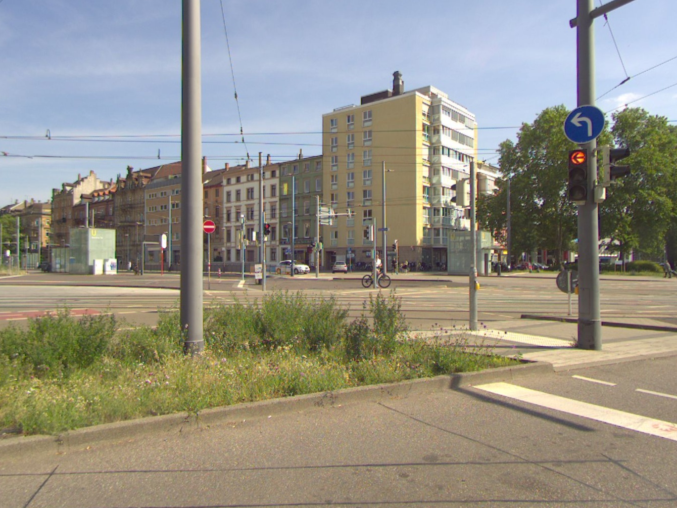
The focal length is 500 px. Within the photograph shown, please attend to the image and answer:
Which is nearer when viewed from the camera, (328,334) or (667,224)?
(328,334)

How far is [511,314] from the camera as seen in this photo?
44.5 ft

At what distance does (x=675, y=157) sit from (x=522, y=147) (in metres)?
16.6

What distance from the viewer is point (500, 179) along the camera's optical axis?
66783 millimetres

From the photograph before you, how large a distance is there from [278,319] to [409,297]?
1103 cm

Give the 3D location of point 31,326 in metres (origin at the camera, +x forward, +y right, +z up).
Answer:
(6.17, -4.05, -0.92)

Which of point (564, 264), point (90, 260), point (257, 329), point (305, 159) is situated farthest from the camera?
point (305, 159)

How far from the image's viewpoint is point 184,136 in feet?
19.9

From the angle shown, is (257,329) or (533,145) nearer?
(257,329)

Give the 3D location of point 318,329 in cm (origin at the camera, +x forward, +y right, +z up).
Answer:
(722, -31, -105)

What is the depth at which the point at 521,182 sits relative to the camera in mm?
64775

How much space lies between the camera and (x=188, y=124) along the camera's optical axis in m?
6.05

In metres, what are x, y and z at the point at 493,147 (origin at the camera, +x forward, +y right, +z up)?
(70.23, 20.81, 13.93)

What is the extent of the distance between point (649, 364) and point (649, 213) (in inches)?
2605

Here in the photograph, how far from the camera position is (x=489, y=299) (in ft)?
58.2

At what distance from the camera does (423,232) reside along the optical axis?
69.2m

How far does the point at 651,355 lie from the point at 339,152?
2666 inches

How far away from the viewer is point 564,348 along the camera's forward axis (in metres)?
8.19

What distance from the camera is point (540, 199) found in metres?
71.4

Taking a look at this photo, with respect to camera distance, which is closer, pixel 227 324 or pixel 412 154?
pixel 227 324

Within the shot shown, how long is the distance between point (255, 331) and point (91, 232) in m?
42.7

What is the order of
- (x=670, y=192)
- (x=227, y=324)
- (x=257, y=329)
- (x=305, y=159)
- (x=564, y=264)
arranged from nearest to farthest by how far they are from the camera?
(x=227, y=324) < (x=257, y=329) < (x=564, y=264) < (x=670, y=192) < (x=305, y=159)

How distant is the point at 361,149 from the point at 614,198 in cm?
3144
